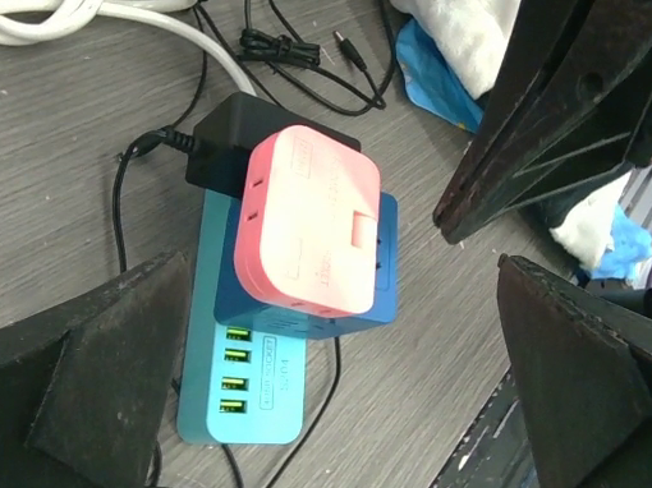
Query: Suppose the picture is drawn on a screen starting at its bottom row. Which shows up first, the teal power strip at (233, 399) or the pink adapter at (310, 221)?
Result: the teal power strip
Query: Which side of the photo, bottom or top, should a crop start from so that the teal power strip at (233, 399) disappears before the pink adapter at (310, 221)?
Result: bottom
